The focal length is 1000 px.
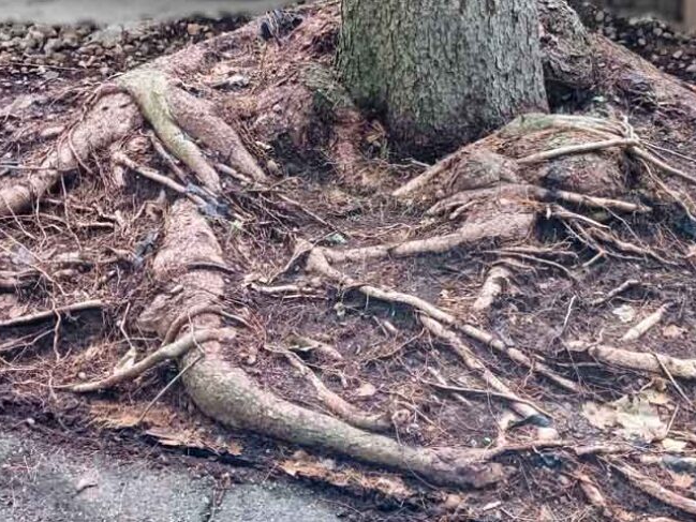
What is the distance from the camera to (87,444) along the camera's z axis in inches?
111

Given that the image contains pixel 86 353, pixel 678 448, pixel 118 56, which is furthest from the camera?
pixel 118 56

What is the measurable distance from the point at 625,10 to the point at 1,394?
13.7 feet

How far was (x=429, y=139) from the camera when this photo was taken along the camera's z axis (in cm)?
359

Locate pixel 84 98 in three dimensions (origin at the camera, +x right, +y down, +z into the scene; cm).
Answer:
(-110, -68, 424)

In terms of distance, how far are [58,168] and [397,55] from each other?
1.27m

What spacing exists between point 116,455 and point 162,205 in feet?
3.09

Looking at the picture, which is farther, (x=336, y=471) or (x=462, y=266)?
(x=462, y=266)

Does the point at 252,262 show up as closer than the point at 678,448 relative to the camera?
No

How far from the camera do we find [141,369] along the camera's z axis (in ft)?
9.54

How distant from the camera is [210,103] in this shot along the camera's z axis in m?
3.74

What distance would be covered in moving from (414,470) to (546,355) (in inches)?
21.7

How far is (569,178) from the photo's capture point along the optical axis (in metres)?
3.26

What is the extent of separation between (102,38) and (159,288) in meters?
3.23

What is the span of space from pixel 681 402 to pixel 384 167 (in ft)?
4.51

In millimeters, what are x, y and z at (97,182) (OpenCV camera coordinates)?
(-881, -276, 3579)

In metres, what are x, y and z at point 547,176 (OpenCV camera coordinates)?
(0.66, -0.28, 3.28)

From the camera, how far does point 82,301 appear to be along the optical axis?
3180 millimetres

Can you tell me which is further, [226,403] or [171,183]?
[171,183]

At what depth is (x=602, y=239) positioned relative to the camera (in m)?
3.19

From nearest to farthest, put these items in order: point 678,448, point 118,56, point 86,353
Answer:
point 678,448, point 86,353, point 118,56

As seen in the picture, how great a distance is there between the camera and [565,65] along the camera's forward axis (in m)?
3.97

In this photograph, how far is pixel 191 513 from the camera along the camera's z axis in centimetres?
259
